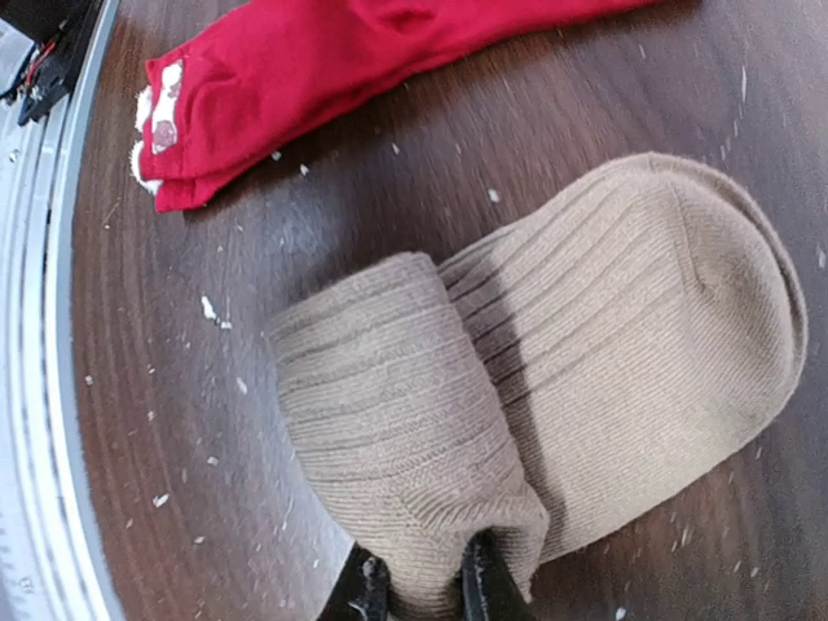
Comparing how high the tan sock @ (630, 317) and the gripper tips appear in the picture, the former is higher.
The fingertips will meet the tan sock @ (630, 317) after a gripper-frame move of 48 mm right, 47 mm up and 24 mm forward.
